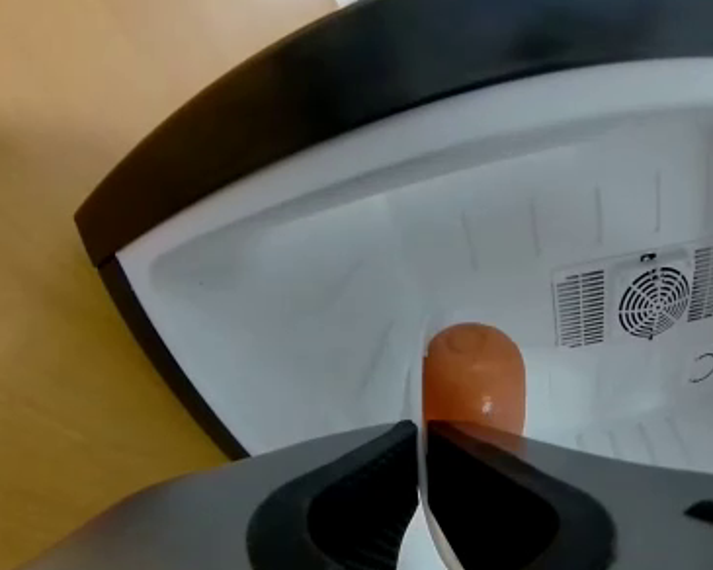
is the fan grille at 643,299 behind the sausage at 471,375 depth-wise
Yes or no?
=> yes
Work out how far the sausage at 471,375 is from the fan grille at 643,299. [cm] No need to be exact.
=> 24cm
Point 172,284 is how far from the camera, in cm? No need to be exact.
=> 9cm
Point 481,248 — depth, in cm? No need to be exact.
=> 24cm
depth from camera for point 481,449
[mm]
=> 76mm
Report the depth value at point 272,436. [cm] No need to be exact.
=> 12cm
